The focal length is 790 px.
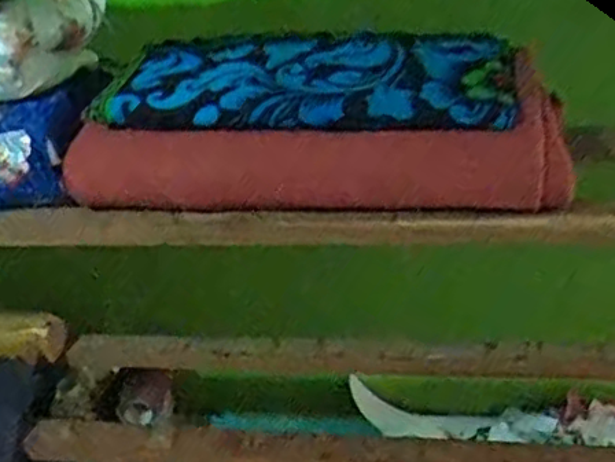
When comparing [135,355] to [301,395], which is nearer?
[135,355]

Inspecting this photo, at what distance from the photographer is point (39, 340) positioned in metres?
0.87

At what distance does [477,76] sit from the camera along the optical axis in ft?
1.96

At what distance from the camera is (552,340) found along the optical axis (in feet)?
2.54

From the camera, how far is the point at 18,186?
635 millimetres

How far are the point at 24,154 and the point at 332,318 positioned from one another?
32.5 cm

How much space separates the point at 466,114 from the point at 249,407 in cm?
67.2

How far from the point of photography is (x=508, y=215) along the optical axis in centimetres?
56.3

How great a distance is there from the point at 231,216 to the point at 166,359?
0.36 m

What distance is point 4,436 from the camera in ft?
2.42

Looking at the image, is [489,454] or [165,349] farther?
[165,349]

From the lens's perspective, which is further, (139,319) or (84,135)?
(139,319)

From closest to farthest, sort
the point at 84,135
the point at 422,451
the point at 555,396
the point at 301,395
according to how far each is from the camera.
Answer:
the point at 84,135 < the point at 422,451 < the point at 555,396 < the point at 301,395

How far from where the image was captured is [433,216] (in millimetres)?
578

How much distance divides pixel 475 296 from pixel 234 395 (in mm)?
520

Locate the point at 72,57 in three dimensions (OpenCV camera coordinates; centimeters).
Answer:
(-22.5, -16.6, 75.0)

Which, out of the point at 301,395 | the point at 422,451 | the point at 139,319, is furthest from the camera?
the point at 301,395

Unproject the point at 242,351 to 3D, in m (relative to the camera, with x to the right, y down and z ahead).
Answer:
(-0.071, 0.131, 0.868)

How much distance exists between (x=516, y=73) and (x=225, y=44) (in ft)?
0.88

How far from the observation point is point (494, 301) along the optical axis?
2.307 ft

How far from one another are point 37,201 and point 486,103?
0.36 meters

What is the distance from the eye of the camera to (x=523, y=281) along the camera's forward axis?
0.66m

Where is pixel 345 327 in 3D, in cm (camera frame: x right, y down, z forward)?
(3.7, 9.6, 79.0)
